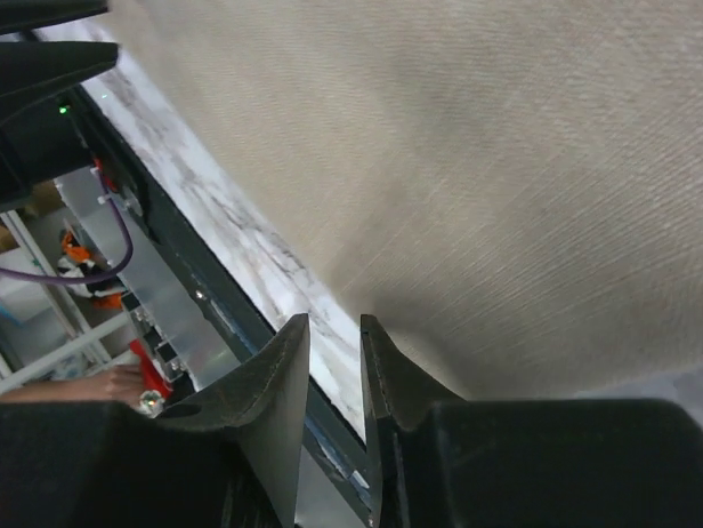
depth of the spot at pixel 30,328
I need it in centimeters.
198.9 cm

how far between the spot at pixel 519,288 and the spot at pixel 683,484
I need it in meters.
0.097 m

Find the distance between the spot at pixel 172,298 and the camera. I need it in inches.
21.3 in

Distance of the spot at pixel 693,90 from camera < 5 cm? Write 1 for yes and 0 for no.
0

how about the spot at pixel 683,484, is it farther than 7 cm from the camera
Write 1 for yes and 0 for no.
0

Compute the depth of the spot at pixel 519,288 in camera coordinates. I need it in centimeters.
12.3 cm

